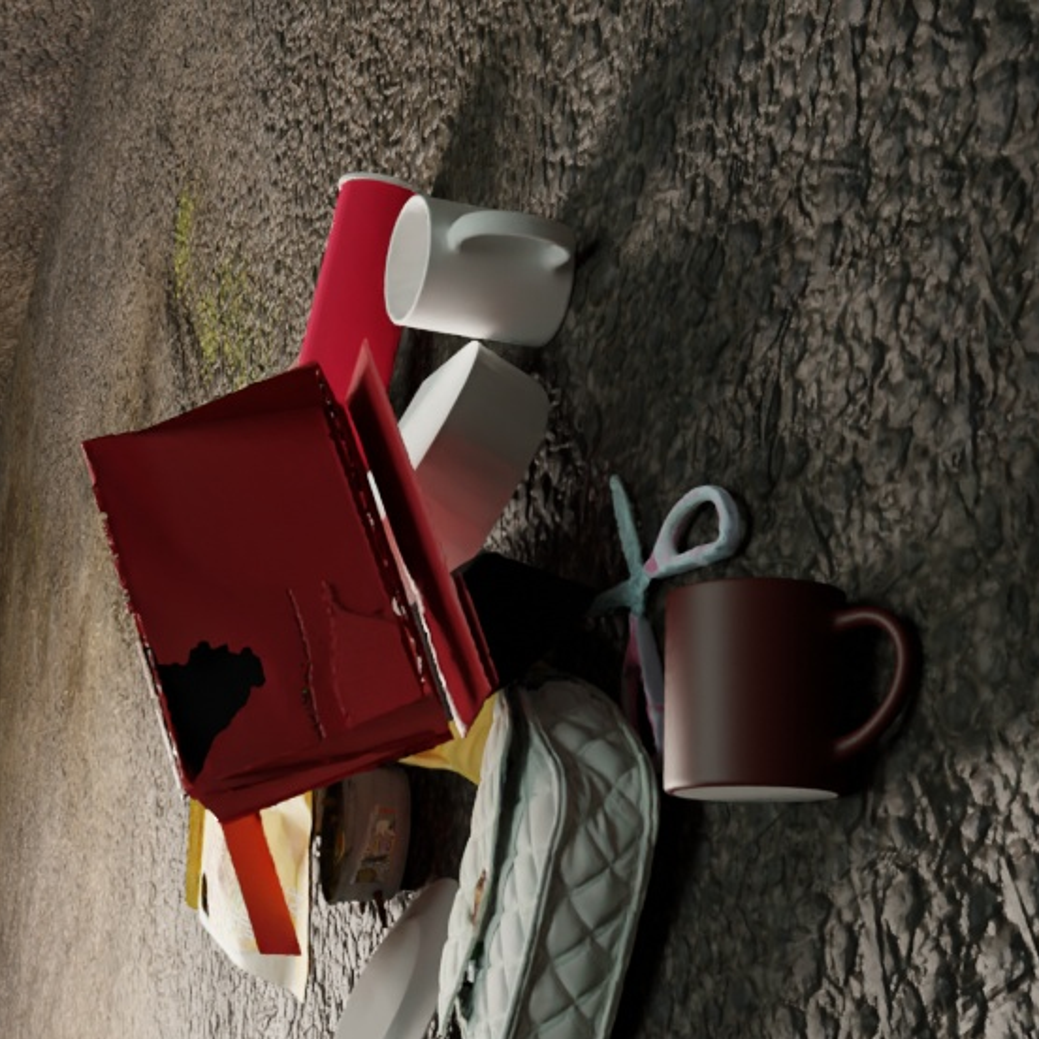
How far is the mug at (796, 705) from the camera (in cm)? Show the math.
Endpoints: (662, 679), (917, 679)
Actual size ≈ 10.3 cm
Size in pixels = 917 - 662 = 255 px
Focal length ≈ 1730 px
Distance from the camera = focal length * actual size / size in pixels = 1730 * 10.3 / 255 = 69.9 cm
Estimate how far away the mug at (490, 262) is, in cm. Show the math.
Endpoints: (386, 255), (572, 288)
Actual size ≈ 10.9 cm
Size in pixels = sqrt((572 - 386)^2 + (288 - 255)^2) = 189 px
Distance from the camera = focal length * actual size / size in pixels = 1730 * 10.9 / 189 = 99.8 cm
